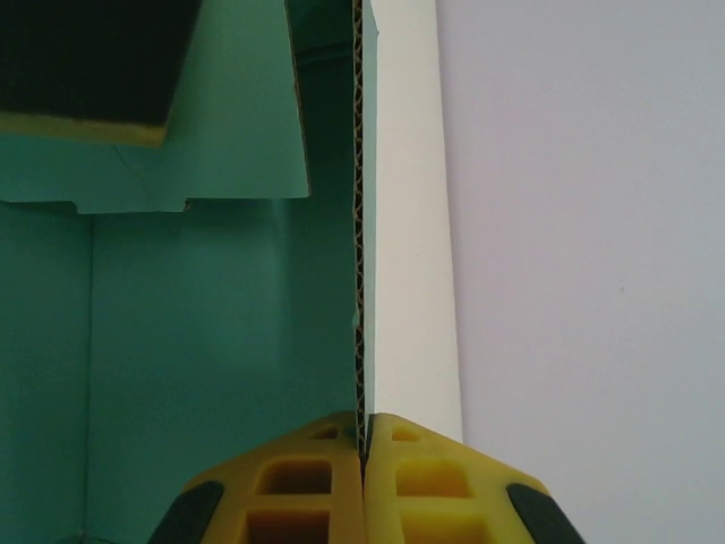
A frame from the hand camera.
**Question:** What's the depth to the surface at (448, 201) (mm)? No need to be exact.
**Answer:** The surface at (448, 201) sits about 506 millimeters away.

**Question:** Please tell me the depth of the surface at (603, 292) as seen from the camera. Use mm. No need to be exact.
**Answer:** 465 millimeters.

**Question:** Can you tell how far the surface at (453, 39) is from the camera (mm)? No need to be exact.
**Answer:** It's about 489 millimeters away.

